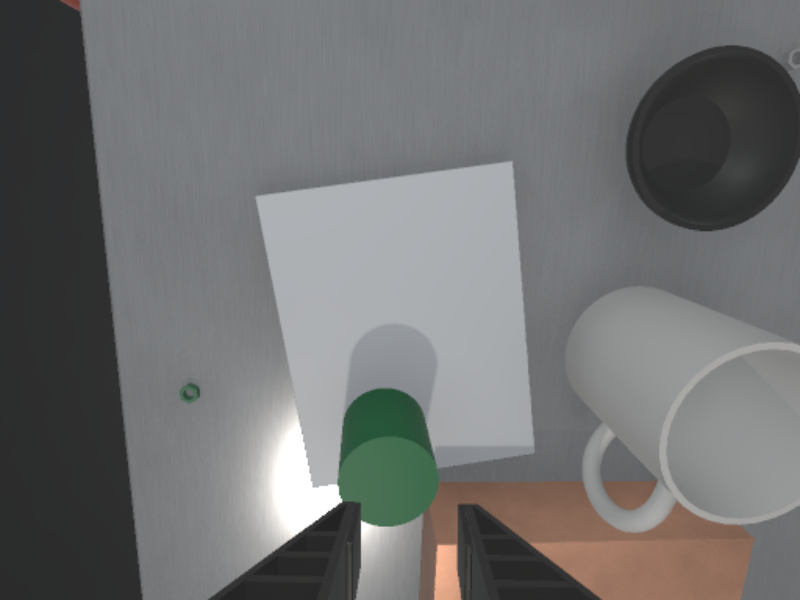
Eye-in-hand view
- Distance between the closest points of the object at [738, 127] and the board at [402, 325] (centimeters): 5.6
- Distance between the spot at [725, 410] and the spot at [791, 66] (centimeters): 18.6
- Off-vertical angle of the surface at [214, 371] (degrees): 90
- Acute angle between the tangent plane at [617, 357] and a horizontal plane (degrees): 90
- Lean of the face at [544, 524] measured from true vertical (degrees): 0
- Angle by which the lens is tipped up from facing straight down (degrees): 14
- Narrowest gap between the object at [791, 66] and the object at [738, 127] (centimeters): 2.7
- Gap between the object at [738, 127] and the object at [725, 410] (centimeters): 3.6
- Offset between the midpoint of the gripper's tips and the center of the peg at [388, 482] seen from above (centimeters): 6.5
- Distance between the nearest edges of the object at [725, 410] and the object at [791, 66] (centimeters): 13.2
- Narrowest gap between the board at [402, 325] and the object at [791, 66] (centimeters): 15.4
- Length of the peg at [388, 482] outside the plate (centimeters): 5.7
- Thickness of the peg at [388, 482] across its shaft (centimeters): 4.9
